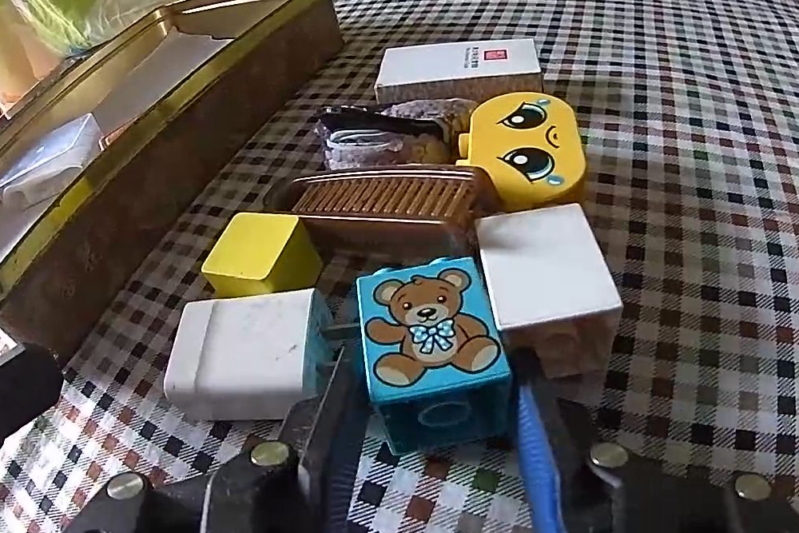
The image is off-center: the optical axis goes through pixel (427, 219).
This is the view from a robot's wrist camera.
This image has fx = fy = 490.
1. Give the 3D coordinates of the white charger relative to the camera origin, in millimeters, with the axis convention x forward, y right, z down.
130, -54, 34
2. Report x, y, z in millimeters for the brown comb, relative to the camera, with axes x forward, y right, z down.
145, -13, -8
